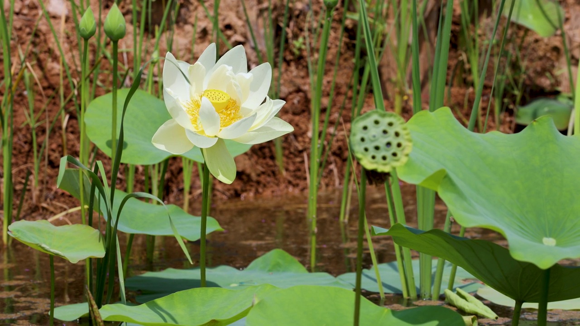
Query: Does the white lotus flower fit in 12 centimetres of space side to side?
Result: no
